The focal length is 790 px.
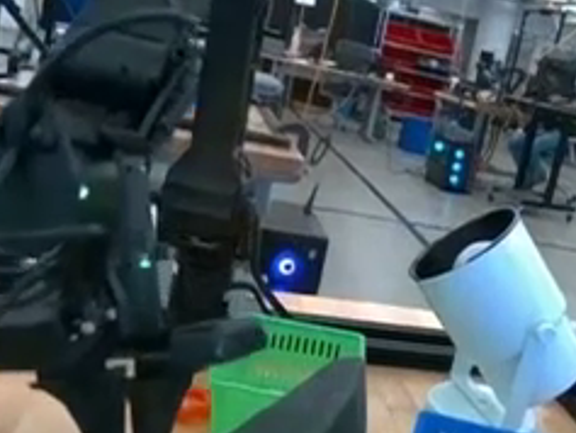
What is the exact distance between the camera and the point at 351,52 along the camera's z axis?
5.12 metres

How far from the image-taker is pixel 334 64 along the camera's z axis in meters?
5.10

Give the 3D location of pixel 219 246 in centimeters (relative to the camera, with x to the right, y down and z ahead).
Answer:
(-5.7, 2.8, 73.8)

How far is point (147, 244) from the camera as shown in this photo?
17.90 inches

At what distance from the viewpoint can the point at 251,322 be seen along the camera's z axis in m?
0.49

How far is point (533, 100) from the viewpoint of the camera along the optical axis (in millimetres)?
5048

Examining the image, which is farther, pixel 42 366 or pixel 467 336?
pixel 467 336

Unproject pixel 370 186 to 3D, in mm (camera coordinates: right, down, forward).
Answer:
(518, -185, 4833)

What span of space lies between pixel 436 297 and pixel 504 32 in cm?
485.2

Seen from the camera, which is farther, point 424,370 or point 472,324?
point 424,370

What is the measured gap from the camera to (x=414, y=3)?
5.15 metres

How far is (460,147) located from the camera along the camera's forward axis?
510.6cm

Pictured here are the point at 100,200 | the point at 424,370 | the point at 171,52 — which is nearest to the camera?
the point at 100,200

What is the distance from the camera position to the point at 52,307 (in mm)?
433

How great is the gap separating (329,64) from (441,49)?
73.8 centimetres

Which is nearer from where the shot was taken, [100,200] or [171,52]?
[100,200]

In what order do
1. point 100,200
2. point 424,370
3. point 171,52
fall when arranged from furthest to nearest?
1. point 424,370
2. point 171,52
3. point 100,200

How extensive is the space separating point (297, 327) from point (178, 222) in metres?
0.14

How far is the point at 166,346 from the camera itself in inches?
18.15

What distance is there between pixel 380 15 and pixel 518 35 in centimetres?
91.7

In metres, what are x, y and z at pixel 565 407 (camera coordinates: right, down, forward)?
(0.274, 0.189, 0.742)

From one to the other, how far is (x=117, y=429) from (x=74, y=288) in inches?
4.68

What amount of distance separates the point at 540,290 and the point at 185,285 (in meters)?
0.32
